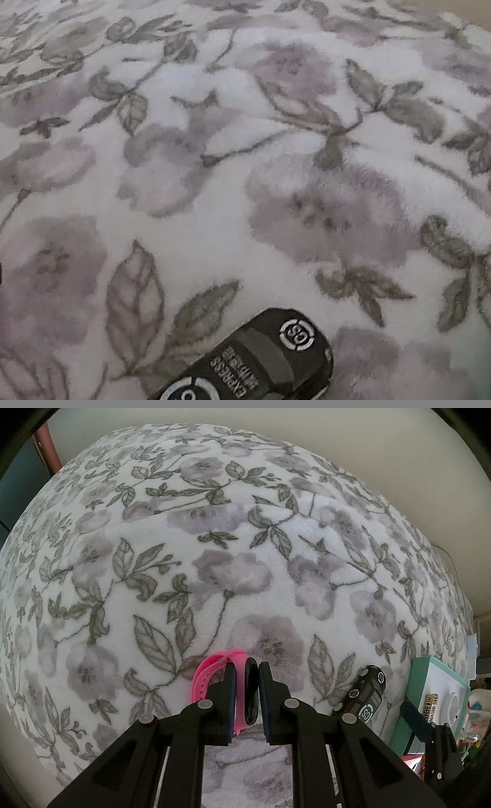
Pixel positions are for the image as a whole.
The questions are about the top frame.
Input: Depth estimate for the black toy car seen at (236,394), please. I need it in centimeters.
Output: 10.7 cm.
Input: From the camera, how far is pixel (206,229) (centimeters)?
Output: Depth: 17.8 cm.
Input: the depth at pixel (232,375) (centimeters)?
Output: 11.0 cm or so.
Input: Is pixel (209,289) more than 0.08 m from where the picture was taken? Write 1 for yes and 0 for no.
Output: 1
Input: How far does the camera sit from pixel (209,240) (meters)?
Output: It's about 0.174 m away.
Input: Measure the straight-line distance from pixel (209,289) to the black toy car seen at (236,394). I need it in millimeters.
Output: Roughly 57 mm in a straight line.
